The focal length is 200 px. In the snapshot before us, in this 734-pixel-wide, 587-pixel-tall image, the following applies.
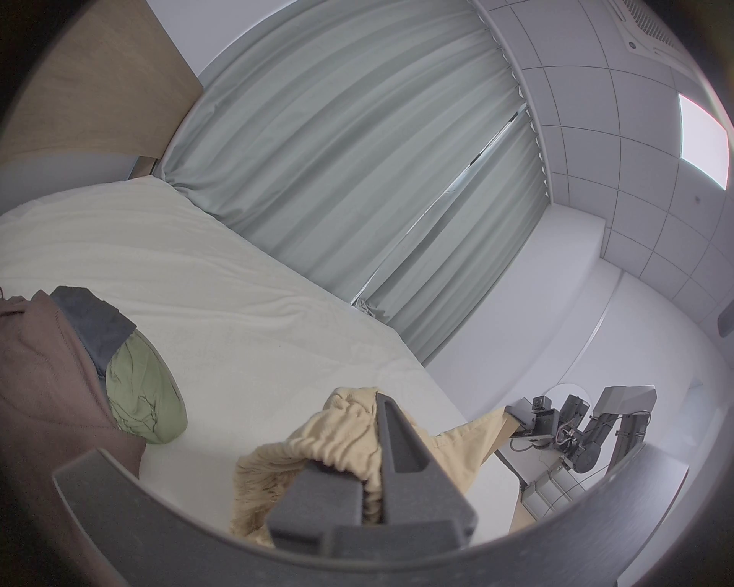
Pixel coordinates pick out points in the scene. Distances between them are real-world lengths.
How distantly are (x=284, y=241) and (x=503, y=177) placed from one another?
1.849 metres

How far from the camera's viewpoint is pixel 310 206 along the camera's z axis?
1011mm

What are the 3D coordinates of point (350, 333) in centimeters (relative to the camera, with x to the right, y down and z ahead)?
(-7.8, 18.7, 94.3)

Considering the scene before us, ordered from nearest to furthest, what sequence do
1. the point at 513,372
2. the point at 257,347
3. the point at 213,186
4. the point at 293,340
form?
the point at 257,347
the point at 293,340
the point at 213,186
the point at 513,372

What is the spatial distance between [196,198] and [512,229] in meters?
2.576

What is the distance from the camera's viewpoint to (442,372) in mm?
2081

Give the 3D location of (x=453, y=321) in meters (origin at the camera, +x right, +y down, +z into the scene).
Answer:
(0.933, 0.297, 2.027)

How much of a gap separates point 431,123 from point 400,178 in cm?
44.5

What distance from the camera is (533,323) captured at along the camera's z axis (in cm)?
172.7

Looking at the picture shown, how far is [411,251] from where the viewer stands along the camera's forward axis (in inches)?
55.14

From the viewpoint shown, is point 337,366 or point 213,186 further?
point 213,186

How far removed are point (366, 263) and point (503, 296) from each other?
168.6 cm

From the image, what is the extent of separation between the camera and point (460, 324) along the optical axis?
7.047ft

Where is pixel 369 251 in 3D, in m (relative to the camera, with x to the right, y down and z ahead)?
(0.016, -0.282, 1.292)

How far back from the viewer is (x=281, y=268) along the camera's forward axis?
0.997m

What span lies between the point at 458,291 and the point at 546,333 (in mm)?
1127

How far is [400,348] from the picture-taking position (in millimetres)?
1371

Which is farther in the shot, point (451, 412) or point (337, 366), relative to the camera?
point (451, 412)

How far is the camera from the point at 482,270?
1820mm

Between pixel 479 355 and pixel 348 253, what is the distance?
5.834 feet

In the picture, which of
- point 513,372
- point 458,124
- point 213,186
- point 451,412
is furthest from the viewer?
point 513,372

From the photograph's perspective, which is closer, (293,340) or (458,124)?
(293,340)

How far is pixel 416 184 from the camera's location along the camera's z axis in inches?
46.11
